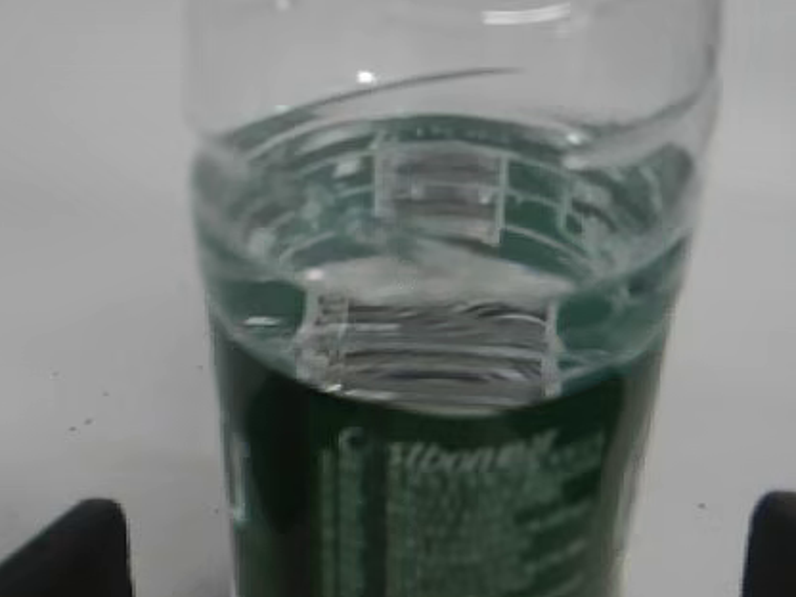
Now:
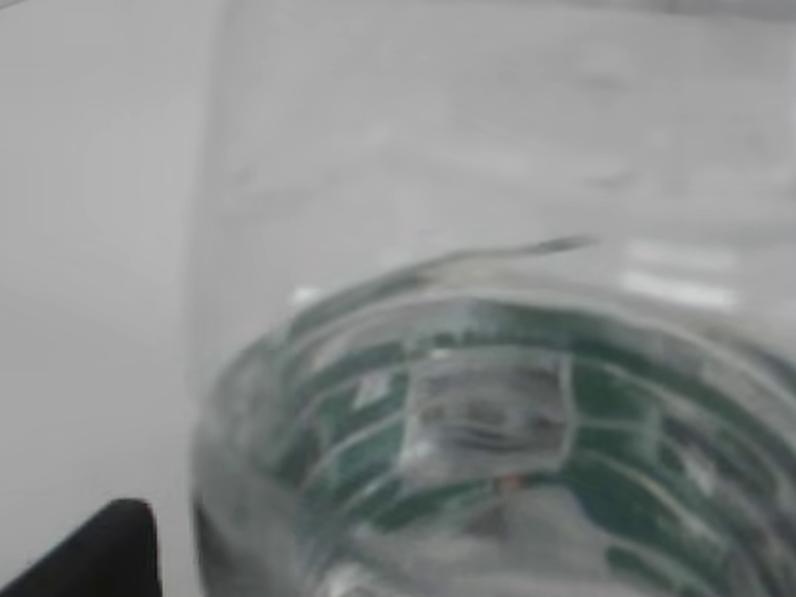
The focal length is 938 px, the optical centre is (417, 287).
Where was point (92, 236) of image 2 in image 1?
[103, 128]
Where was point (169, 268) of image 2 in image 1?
[173, 154]
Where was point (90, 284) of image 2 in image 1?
[104, 167]
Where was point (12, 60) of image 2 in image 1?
out of view
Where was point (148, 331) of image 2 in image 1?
[156, 204]
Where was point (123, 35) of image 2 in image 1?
out of view
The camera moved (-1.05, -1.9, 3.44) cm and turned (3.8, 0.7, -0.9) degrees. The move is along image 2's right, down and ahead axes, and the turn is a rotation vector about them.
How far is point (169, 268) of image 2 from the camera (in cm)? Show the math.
Same point in image 1: (173, 154)
Lens distortion: small
Without the rotation = (173, 154) rotated by (-3.8, -0.7, 0.9) degrees = (164, 213)
Shift in y = 213 - 268 = -55 px
Pixels from centre = 213 - 287 = -74 px
Depth = (focal length * move down - pixels from centre * move ahead) / shift = (938 * (-1.9) - (-74) * 3.44) / (-55) = (-1782.2 - (-254.56)) / (-55) = -1527.64 / (-55) = 27.8 cm
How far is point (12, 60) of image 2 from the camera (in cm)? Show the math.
Same point in image 1: out of view, so can't triangulate
Estimated depth ≈ 46.4 cm
